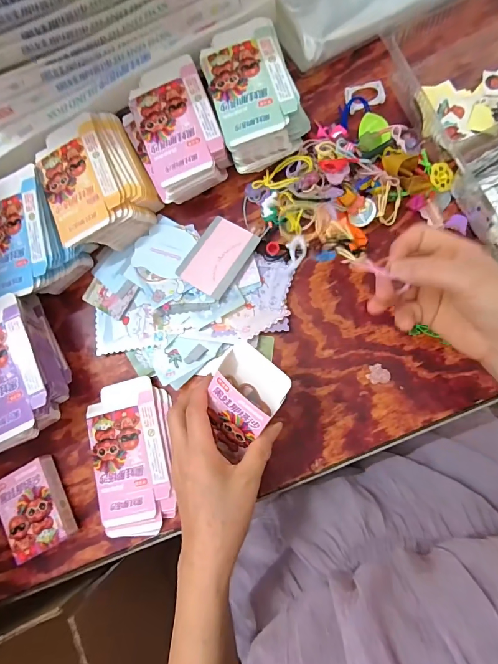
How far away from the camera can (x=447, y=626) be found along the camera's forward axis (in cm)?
17.7

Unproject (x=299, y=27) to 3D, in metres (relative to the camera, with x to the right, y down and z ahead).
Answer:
(0.059, -0.353, 0.413)

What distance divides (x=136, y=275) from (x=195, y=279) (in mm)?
75

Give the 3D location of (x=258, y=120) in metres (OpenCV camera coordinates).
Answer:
(0.010, -0.225, 0.381)

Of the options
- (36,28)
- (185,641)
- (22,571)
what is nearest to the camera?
(185,641)

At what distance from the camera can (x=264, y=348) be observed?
0.40 m

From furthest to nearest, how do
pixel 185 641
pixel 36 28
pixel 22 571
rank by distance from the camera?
pixel 22 571, pixel 36 28, pixel 185 641

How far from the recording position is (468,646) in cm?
16.7

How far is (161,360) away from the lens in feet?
1.35

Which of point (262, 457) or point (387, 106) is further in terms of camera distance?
point (387, 106)

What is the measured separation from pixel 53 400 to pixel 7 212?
0.22 m

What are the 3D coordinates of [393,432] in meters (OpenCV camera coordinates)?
(0.151, 0.105, 0.373)

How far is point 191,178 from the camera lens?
396 millimetres

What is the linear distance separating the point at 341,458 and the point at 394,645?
19.4 cm

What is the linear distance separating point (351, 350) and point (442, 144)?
0.829 ft

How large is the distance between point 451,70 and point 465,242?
0.28 metres

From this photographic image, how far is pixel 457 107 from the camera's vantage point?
0.40m

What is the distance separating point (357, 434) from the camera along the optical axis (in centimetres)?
37.5

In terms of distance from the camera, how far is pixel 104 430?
404 mm

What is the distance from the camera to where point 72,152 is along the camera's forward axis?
0.41m

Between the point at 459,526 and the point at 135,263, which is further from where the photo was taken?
the point at 135,263

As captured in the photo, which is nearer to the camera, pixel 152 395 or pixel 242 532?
pixel 242 532

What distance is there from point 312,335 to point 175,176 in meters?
0.23
